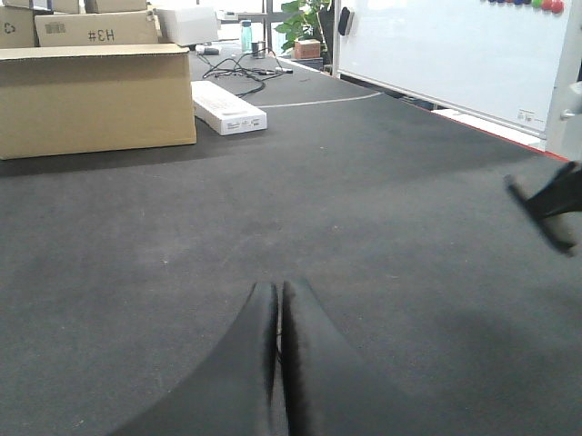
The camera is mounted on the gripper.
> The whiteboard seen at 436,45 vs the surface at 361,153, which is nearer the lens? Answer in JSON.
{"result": "surface at 361,153"}
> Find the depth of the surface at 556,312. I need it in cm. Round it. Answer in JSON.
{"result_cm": 54}
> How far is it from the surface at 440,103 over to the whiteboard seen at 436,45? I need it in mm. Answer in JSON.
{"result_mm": 176}
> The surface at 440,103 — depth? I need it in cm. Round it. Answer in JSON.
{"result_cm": 142}
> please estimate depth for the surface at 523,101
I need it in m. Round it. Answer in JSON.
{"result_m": 1.13}
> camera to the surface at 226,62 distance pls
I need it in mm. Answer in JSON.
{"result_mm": 2510}
